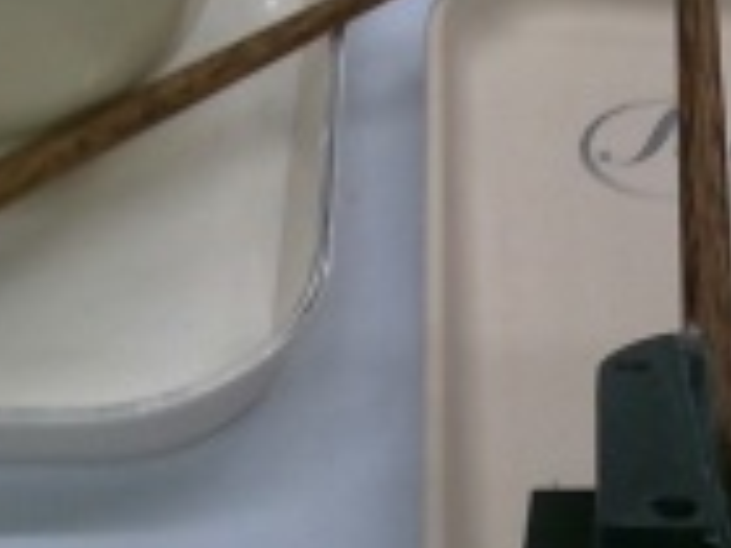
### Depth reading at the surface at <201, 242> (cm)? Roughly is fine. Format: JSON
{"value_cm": 19}

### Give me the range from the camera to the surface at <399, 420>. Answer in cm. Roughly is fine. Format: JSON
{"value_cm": 17}

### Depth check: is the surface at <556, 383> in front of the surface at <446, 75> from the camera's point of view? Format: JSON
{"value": true}

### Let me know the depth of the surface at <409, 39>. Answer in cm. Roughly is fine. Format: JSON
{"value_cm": 24}

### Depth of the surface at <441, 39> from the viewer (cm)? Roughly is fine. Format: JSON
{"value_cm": 22}

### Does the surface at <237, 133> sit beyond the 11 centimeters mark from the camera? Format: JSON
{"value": true}

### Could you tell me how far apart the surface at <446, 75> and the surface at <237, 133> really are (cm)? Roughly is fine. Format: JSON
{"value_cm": 4}

